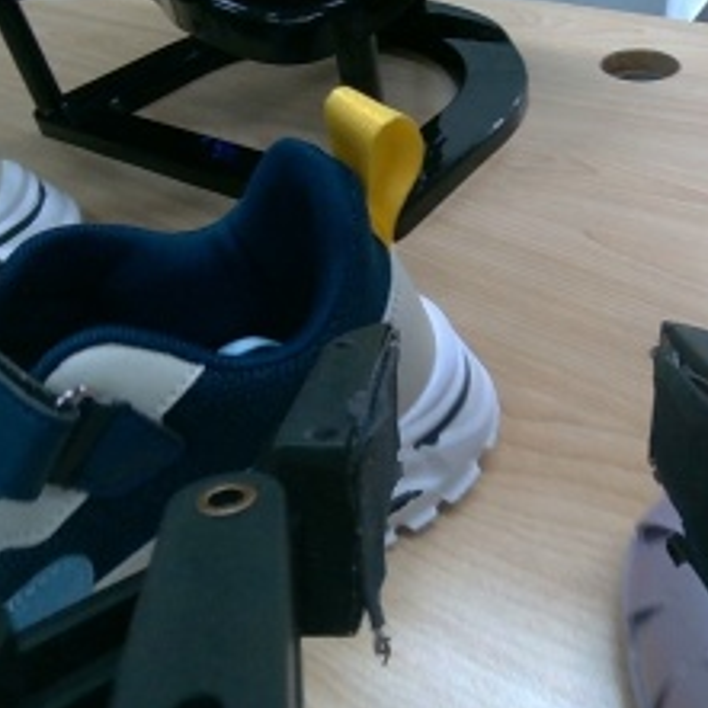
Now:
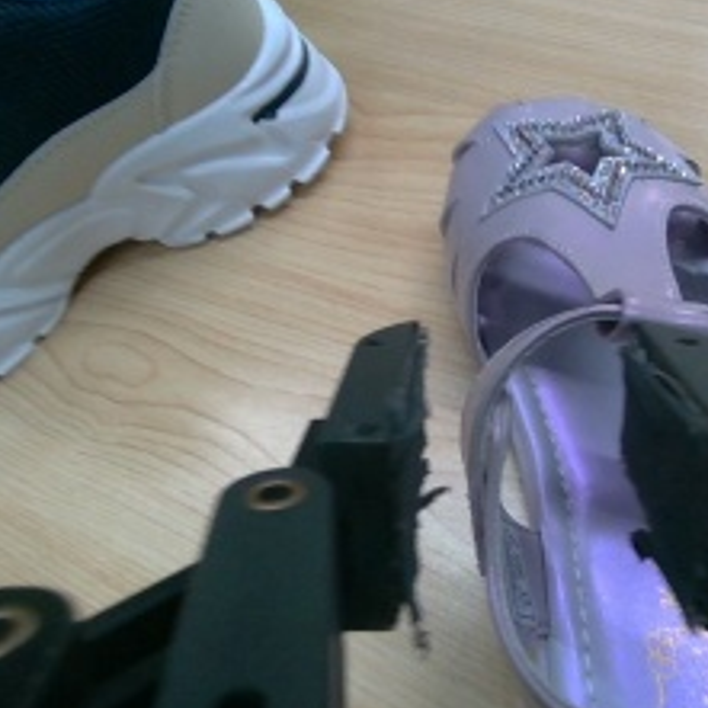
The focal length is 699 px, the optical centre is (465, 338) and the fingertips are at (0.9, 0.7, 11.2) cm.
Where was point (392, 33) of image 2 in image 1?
[530, 317]
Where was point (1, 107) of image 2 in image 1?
[184, 465]
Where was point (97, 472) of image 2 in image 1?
out of view
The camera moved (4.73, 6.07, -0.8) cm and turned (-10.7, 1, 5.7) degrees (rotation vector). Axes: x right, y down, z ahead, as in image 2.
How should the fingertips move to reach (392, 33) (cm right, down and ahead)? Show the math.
In image 1: (530, 317)
Lens distortion: small
With the camera's turn undone = (530, 317) rotated by (10.7, -1, -5.7) degrees = (510, 178)
Parallax in y = 178 - 33 = 145 px
Pixels from centre = 178 - 338 = -160 px
Depth = (focal length * move down - pixels from centre * move ahead) / parallax = (699 * 6.07 - (-160) * (-0.8)) / 145 = (4242.93 - 128) / 145 = 4114.93 / 145 = 28.4 cm
Right of the camera = (x - centre x) * depth / focal length = (392 - 465) * 28.4 / 699 = -3.0 cm
Down from the camera = (y - centre y) * depth / focal length = (33 - 338) * 28.4 / 699 = -12.4 cm
From the fingertips = (right, down, depth) - fingertips = (-3.0, -12.4, 28.4) - (0.9, 0.7, 11.2) = (-3.9, -13.1, 17.2) cm
Would the fingertips close on that exact spot? no
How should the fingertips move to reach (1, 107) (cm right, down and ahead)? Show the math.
In image 1: (184, 465)
Lens distortion: small
With the camera's turn undone = (184, 465) rotated by (10.7, -1, -5.7) degrees = (183, 361)
Parallax in y = 361 - 107 = 254 px
Pixels from centre = 361 - 338 = 23 px
Depth = (focal length * move down - pixels from centre * move ahead) / parallax = (699 * 6.07 - 23 * (-0.8)) / 254 = (4242.93 - (-18.4)) / 254 = 4261.33 / 254 = 16.8 cm
Right of the camera: about -11.3 cm
Down from the camera: about -5.6 cm
From the fingertips = (right, down, depth) - fingertips = (-11.3, -5.6, 16.8) - (0.9, 0.7, 11.2) = (-12.2, -6.3, 5.6) cm
Would the fingertips close on that exact spot? no
